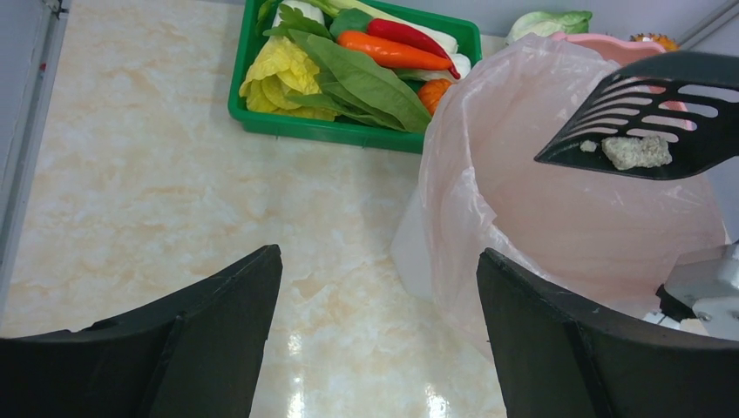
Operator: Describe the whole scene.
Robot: A black slotted scoop carrying pale clumps is held over a bin lined with a translucent bag. Behind it, a green basket of colourful vegetables sits on a glossy beige marbled floor. Two dark gripper fingers reach in from the bottom of the view.
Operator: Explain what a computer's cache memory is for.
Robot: It keeps frequently used data close to the processor so it can be reached faster.
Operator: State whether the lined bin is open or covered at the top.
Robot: Open at the top.
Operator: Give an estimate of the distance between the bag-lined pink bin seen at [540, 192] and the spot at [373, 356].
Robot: 27.8cm
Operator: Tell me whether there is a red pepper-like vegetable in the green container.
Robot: Yes, there is.
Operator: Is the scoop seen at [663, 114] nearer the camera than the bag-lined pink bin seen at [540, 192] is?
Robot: yes
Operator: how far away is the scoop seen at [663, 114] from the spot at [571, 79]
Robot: 10.5cm
